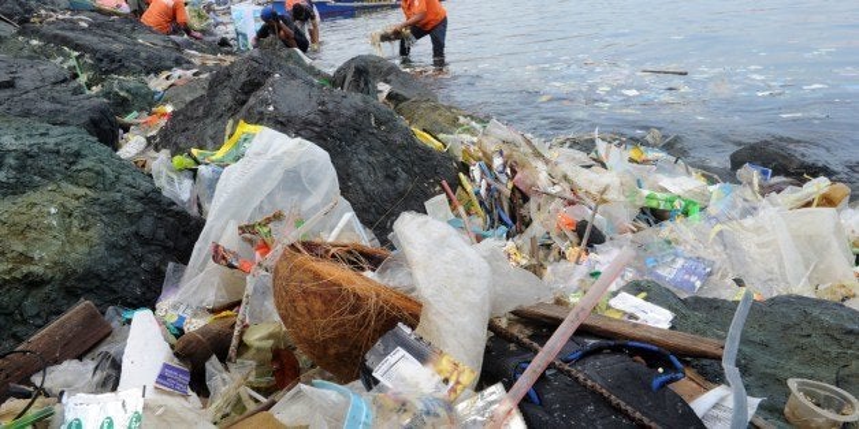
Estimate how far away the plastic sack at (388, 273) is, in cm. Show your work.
Endpoints: (366, 272), (415, 295)
Real size: about 19.7 cm
Size in pixels = sqrt((415 - 366)^2 + (295 - 272)^2) = 54 px
Focal length: about 600 px
Depth = focal length * real size / size in pixels = 600 * 19.7 / 54 = 218.9 cm
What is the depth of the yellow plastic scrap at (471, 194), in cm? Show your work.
Endpoints: (459, 172), (481, 219)
Real size: about 36.3 cm
Size in pixels = sqrt((481 - 459)^2 + (219 - 172)^2) = 52 px
Depth = focal length * real size / size in pixels = 600 * 36.3 / 52 = 418.8 cm
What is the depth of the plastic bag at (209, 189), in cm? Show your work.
Endpoints: (219, 166), (201, 215)
Real size: about 30.6 cm
Size in pixels = sqrt((219 - 201)^2 + (215 - 166)^2) = 52 px
Depth = focal length * real size / size in pixels = 600 * 30.6 / 52 = 353.1 cm
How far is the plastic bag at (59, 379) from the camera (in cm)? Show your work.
Endpoints: (30, 380), (93, 371)
Real size: about 21.5 cm
Size in pixels = sqrt((93 - 30)^2 + (380 - 371)^2) = 64 px
Depth = focal length * real size / size in pixels = 600 * 21.5 / 64 = 201.6 cm
